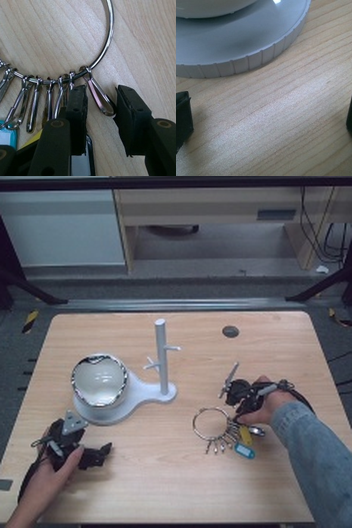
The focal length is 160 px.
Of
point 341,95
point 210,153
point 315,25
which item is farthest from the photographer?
point 315,25

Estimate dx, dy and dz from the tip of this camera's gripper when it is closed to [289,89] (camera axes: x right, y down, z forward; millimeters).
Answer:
(17, -6, 1)

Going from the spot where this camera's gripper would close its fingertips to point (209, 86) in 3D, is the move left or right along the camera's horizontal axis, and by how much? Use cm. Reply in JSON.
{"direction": "left", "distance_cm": 4.1}

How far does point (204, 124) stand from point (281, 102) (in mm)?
53

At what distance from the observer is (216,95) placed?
0.110 metres

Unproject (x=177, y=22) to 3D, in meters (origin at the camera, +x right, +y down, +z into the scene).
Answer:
(-0.065, -0.049, 0.116)

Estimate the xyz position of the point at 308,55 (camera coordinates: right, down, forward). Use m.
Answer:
(0.034, -0.026, 0.127)

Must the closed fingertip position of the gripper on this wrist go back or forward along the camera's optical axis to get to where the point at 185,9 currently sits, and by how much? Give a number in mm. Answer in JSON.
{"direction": "back", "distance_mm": 18}

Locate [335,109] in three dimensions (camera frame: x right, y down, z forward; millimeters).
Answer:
(48, 14, 112)

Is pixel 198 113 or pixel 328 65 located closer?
pixel 198 113

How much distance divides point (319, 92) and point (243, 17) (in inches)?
3.13

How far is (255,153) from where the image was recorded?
97 mm

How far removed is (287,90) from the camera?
115 millimetres

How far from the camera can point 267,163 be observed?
3.73 inches

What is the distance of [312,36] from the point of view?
0.135 m

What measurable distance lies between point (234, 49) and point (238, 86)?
0.084 feet

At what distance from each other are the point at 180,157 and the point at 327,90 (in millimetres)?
106

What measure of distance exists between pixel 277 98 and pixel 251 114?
0.021m

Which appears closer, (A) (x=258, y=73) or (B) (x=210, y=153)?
(B) (x=210, y=153)

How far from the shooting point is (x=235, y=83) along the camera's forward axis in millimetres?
114

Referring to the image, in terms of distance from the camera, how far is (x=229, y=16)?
4.76 inches

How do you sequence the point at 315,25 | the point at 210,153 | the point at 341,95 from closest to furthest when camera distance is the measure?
the point at 210,153, the point at 341,95, the point at 315,25

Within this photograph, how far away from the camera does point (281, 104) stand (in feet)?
0.363

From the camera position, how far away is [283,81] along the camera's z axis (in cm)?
11.7

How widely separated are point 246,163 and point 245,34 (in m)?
0.085

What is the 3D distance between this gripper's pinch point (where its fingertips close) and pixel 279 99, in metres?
0.010

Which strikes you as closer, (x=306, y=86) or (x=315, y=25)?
(x=306, y=86)
